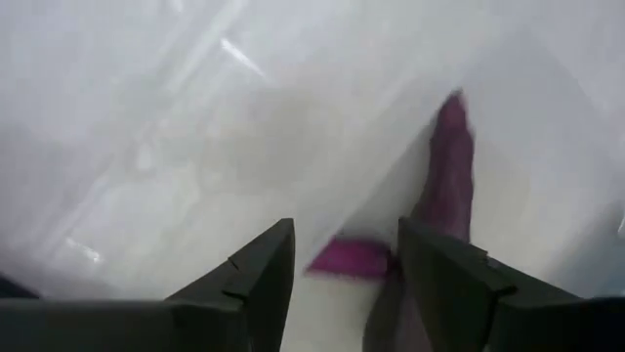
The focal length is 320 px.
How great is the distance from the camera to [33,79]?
0.153 m

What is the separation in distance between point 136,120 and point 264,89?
69 millimetres

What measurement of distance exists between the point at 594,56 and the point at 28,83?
0.323 metres

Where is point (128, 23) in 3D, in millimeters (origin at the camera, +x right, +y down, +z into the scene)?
(-92, -76, 154)

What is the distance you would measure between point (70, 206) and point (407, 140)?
192 millimetres

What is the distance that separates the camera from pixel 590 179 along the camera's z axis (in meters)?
0.220

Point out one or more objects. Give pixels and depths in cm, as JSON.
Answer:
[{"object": "eggplant", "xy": [447, 176], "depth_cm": 17.4}]

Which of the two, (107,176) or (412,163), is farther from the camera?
(412,163)

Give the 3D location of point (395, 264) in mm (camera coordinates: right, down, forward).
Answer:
(49, 52, 192)

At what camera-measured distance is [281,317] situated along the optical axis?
0.288ft

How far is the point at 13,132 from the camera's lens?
156 millimetres

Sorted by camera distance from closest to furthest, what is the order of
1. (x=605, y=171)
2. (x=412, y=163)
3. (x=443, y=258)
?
(x=443, y=258) → (x=412, y=163) → (x=605, y=171)

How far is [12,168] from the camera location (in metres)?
0.159

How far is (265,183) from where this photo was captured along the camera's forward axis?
0.600ft

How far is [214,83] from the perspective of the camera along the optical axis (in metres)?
0.167

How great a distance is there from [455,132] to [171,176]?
0.519ft

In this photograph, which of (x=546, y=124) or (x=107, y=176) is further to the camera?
(x=546, y=124)

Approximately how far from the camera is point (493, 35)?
0.613 feet
